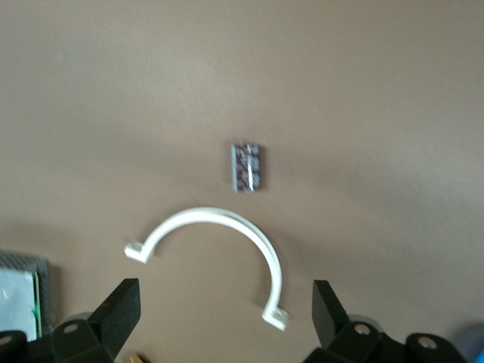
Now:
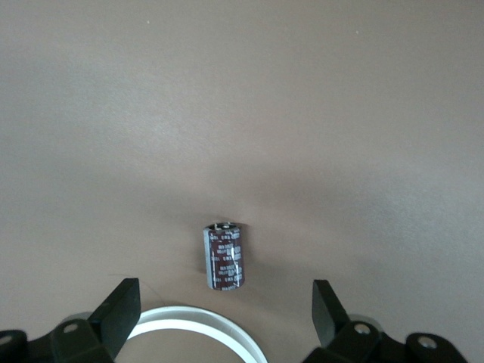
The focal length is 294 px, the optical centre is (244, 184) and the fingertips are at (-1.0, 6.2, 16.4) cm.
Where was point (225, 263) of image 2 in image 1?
[247, 172]
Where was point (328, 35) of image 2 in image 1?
out of view
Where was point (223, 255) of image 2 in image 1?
[246, 166]
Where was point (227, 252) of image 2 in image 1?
[249, 164]
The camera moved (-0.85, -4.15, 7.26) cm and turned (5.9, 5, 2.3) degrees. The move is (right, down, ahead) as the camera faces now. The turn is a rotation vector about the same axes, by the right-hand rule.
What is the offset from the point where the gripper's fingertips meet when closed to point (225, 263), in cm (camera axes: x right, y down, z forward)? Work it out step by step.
Same point in image 1: (247, 172)
Lens distortion: small
Without the rotation = (247, 172) rotated by (-5.9, -5, -2.3) degrees = (221, 203)
Parallax in y = 203 - 263 = -60 px
Pixels from centre = 203 - 184 = 19 px
Depth = (focal length * move down - pixels from centre * move ahead) / parallax = (294 * (-4.15) - 19 * 7.26) / (-60) = (-1220.1 - 137.94) / (-60) = -1358.04 / (-60) = 22.6 cm
Right of the camera = (x - centre x) * depth / focal length = (225 - 244) * 22.6 / 294 = -1.5 cm
Down from the camera = (y - centre y) * depth / focal length = (263 - 184) * 22.6 / 294 = 6.1 cm
From the fingertips = (right, down, depth) - fingertips = (-1.5, 6.1, 22.6) - (-1.0, 6.2, 16.4) = (-0.5, -0.1, 6.2) cm
Between the fingers? no
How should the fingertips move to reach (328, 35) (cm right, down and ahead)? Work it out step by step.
Same point in image 1: out of view, so can't triangulate
Depth ≈ 22.7 cm
Right of the camera ≈ 6.6 cm
Down from the camera ≈ -11.7 cm
From the fingertips = (right, down, depth) - fingertips = (6.6, -11.7, 22.7) - (-1.0, 6.2, 16.4) = (7.6, -17.9, 6.3) cm
Between the fingers? no
